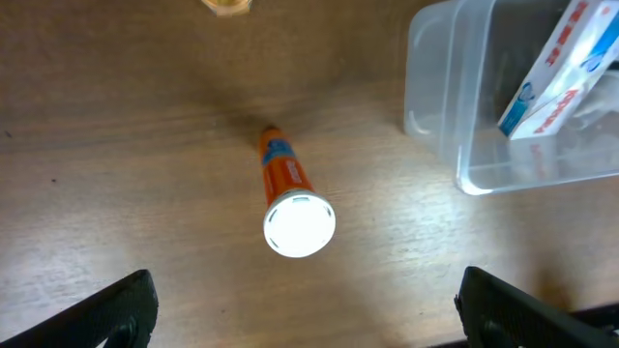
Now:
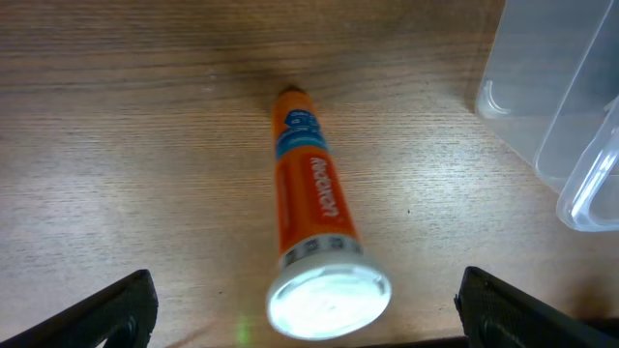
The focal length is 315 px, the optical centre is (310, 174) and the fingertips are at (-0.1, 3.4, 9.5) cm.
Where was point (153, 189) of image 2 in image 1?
[167, 215]
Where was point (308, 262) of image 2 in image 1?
[283, 197]
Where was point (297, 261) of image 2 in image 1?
[278, 199]
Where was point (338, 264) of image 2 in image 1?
[300, 195]
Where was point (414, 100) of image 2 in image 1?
[360, 129]
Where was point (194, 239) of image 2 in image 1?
[200, 258]
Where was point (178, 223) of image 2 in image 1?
[187, 244]
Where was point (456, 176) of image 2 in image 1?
[405, 185]
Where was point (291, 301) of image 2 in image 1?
[277, 221]
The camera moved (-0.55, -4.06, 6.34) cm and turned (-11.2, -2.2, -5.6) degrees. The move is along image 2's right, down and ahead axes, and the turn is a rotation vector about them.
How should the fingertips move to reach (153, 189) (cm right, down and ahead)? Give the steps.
In image 1: (167, 215)
Lens distortion: small
Without the rotation = (167, 215) rotated by (11.2, 2.2, 5.6) degrees = (181, 140)
Shift in y = 140 - 189 = -49 px
Pixels from centre = 140 - 174 = -34 px
Depth = (focal length * move down - pixels from centre * move ahead) / shift = (315 * (-4.06) - (-34) * 6.34) / (-49) = (-1278.9 - (-215.56)) / (-49) = -1063.34 / (-49) = 21.7 cm
Right of the camera = (x - centre x) * depth / focal length = (153 - 310) * 21.7 / 315 = -10.8 cm
Down from the camera = (y - centre y) * depth / focal length = (189 - 174) * 21.7 / 315 = 1.0 cm
Offset = (right, down, depth) - fingertips = (-10.8, 1.0, 21.7) - (-0.1, 3.4, 9.5) = (-10.7, -2.4, 12.2) cm
Would closing now pinch that exact spot? no
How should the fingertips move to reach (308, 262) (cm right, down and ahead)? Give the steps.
In image 1: (283, 197)
Lens distortion: small
Without the rotation = (283, 197) rotated by (11.2, 2.2, 5.6) degrees = (296, 133)
Shift in y = 133 - 262 = -129 px
Pixels from centre = 133 - 174 = -41 px
Depth = (focal length * move down - pixels from centre * move ahead) / shift = (315 * (-4.06) - (-41) * 6.34) / (-129) = (-1278.9 - (-259.94)) / (-129) = -1018.96 / (-129) = 7.9 cm
Right of the camera = (x - centre x) * depth / focal length = (308 - 310) * 7.9 / 315 = -0.1 cm
Down from the camera = (y - centre y) * depth / focal length = (262 - 174) * 7.9 / 315 = 2.2 cm
Offset = (right, down, depth) - fingertips = (-0.1, 2.2, 7.9) - (-0.1, 3.4, 9.5) = (0.0, -1.2, -1.6) cm
Would closing now pinch that exact spot? maybe
